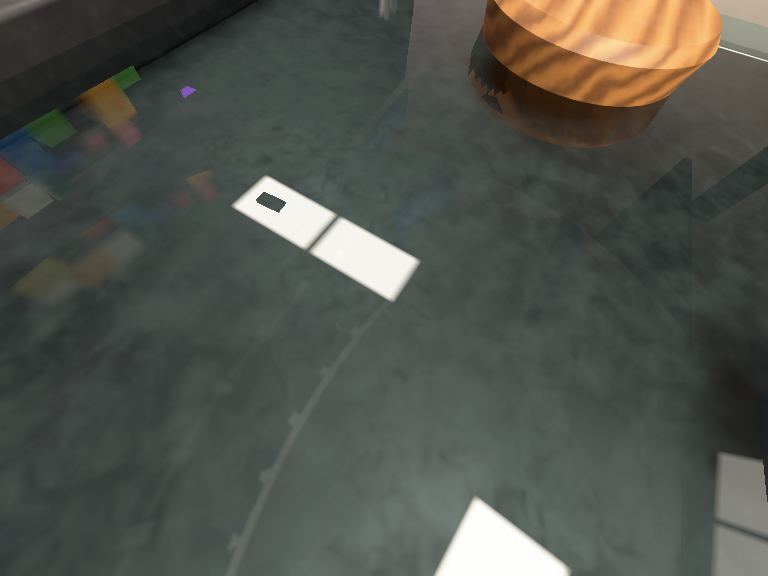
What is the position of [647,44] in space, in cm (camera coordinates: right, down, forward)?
(36.1, -33.3, 41.5)

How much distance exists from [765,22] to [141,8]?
140.60 inches

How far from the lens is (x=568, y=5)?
1.487 feet

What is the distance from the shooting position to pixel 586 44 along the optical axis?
423mm

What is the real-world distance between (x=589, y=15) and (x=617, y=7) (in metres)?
0.068

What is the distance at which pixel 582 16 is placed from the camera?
0.440 m

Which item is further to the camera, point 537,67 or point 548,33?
point 537,67

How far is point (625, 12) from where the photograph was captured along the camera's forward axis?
0.458m

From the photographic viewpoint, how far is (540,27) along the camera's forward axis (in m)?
0.440

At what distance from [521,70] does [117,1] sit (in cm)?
64.0

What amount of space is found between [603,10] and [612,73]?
0.359 ft

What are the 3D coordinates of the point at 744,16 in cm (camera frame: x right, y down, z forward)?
(243.1, -183.1, 204.5)

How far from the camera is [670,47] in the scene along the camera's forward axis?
1.369ft

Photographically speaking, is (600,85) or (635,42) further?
(600,85)

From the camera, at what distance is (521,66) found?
19.29 inches

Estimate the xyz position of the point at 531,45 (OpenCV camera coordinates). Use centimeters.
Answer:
(22.3, -36.7, 45.8)

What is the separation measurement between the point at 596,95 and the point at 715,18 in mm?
226

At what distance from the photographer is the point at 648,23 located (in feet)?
1.464

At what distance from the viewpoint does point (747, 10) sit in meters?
2.021

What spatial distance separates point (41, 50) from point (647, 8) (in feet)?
2.918
